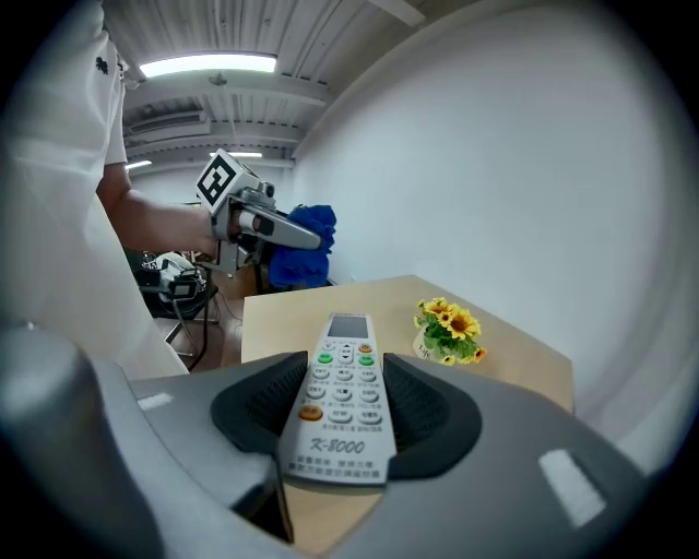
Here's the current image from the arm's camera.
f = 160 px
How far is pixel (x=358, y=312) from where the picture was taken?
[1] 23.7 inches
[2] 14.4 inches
1
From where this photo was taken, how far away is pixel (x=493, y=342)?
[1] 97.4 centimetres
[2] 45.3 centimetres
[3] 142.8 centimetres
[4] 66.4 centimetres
2
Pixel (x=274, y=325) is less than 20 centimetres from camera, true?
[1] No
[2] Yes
1
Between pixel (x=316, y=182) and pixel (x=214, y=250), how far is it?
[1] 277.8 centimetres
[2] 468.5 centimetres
1
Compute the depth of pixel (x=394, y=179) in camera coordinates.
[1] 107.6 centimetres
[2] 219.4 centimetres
1
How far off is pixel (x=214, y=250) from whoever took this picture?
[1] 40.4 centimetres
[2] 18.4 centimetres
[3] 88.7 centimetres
2
